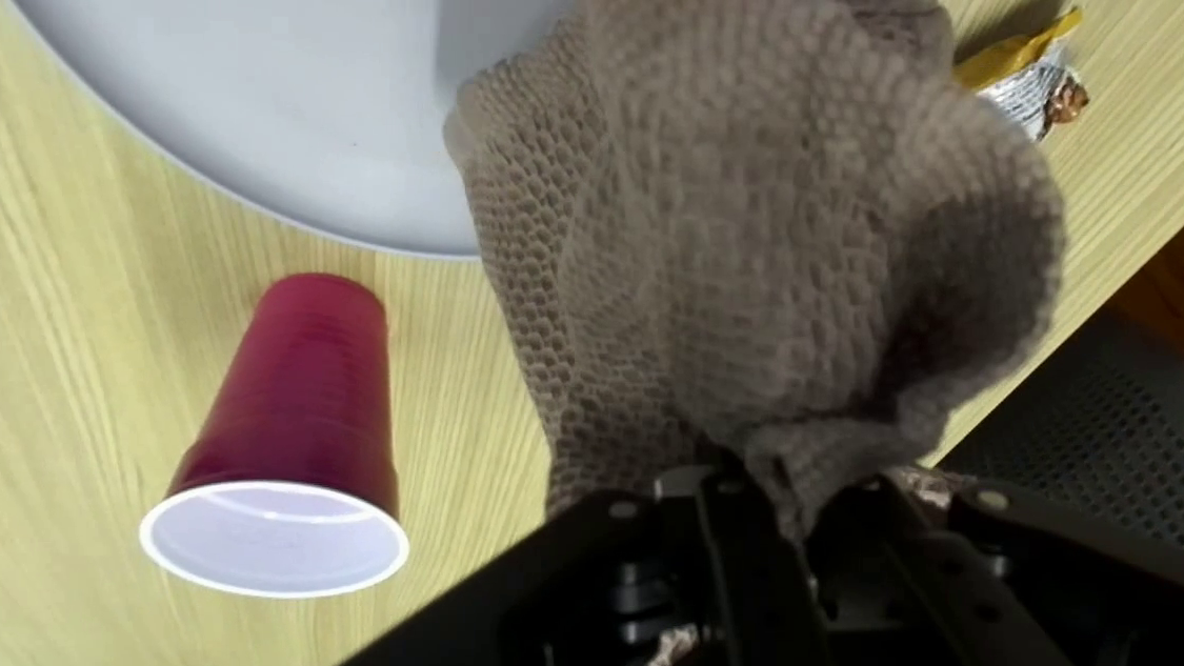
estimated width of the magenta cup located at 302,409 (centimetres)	7.8
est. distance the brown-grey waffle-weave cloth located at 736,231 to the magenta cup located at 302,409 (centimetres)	21.1
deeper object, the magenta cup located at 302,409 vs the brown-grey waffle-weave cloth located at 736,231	magenta cup
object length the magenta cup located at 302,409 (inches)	5.0
